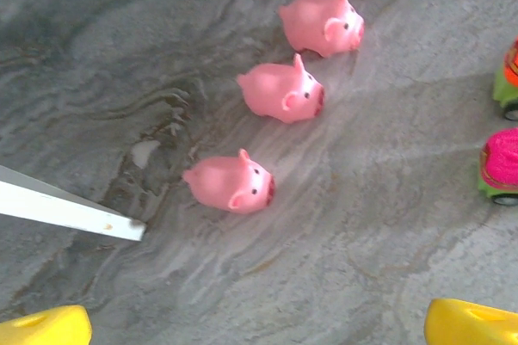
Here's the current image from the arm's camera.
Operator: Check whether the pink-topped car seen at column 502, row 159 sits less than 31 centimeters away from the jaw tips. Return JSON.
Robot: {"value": true}
